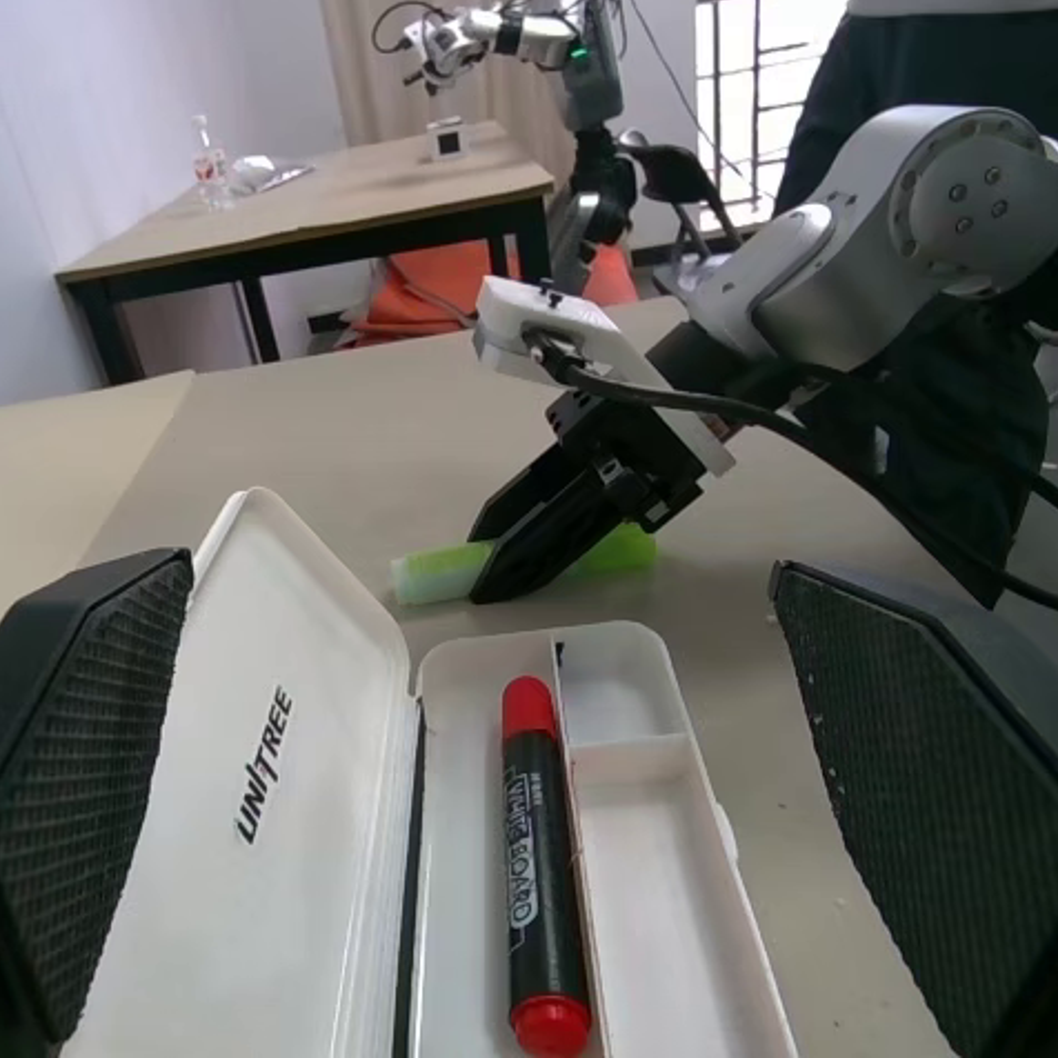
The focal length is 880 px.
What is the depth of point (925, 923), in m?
0.072
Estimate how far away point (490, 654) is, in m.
0.316
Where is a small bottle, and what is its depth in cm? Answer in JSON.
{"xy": [212, 170], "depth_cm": 150.1}
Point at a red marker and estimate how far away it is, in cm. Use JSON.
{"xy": [547, 990], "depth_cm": 20.0}
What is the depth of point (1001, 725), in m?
0.064
